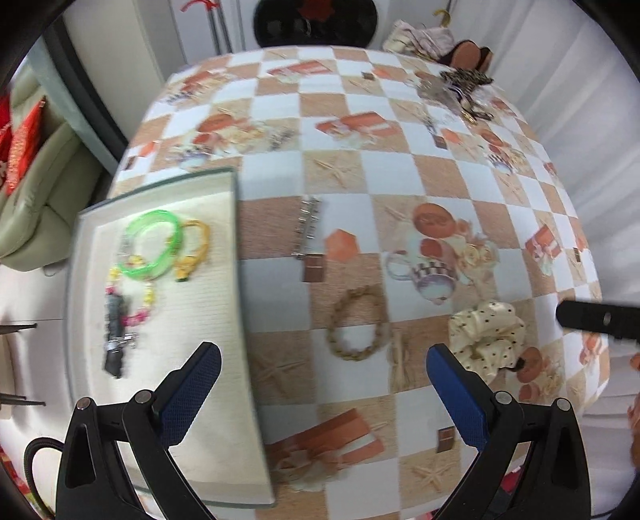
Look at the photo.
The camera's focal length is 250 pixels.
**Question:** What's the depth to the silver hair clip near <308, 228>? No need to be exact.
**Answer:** about 225 mm

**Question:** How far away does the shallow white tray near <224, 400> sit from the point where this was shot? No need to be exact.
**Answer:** about 173 mm

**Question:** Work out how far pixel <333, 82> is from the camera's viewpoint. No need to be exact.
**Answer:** about 301 mm

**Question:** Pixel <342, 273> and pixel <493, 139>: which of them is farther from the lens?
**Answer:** pixel <493, 139>

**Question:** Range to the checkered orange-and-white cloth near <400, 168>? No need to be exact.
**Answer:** about 255 mm

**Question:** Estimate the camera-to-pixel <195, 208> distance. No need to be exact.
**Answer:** about 222 mm

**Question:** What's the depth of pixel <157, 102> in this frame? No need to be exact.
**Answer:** about 281 mm

